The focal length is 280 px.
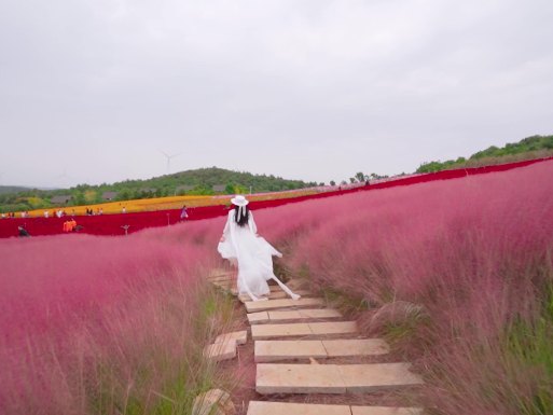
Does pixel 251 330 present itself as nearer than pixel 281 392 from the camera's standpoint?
No

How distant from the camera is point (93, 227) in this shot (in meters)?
10.4

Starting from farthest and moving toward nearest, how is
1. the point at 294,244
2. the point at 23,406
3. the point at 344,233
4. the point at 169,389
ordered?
the point at 294,244 → the point at 344,233 → the point at 169,389 → the point at 23,406

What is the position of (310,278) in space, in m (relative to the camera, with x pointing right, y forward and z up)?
(0.46, 3.91, -0.98)

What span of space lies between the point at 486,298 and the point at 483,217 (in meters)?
0.84

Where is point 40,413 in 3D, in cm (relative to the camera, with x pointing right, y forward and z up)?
(-87, 100, -76)

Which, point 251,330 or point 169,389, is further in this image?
point 251,330

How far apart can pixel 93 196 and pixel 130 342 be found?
1830 inches

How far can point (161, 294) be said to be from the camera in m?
2.61

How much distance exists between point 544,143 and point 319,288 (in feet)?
71.3

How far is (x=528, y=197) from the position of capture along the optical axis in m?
2.36

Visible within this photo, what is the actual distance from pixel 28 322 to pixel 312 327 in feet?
7.09

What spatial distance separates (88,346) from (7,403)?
534 mm

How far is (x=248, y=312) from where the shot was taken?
11.3 ft

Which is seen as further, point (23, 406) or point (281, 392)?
point (281, 392)

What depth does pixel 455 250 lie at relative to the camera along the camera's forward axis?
2.19 meters

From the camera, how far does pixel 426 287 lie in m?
2.14

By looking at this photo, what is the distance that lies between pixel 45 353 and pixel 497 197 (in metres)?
3.46

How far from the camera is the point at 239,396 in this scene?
1.82 metres

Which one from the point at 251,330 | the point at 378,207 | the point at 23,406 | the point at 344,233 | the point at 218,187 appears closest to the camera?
the point at 23,406

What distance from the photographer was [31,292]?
1607mm

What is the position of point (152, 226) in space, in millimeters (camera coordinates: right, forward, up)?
(-4825, 10705, -760)

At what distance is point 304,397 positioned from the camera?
1803mm
